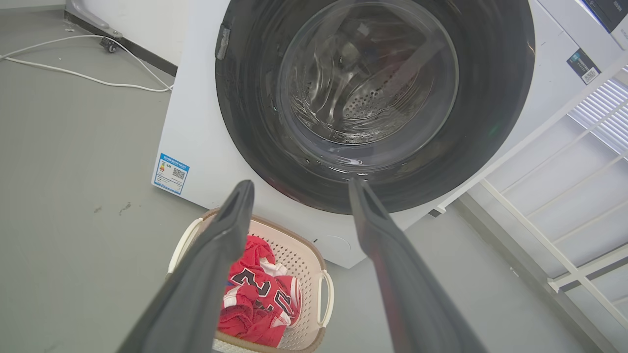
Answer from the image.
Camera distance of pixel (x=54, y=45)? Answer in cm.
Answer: 78.9 cm
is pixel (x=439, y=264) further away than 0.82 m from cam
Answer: yes
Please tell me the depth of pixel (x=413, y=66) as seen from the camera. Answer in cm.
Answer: 40.6 cm
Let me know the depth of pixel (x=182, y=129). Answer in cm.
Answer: 49.3 cm
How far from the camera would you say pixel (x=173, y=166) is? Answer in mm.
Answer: 556 mm
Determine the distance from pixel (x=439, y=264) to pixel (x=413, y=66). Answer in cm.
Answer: 98.7 cm
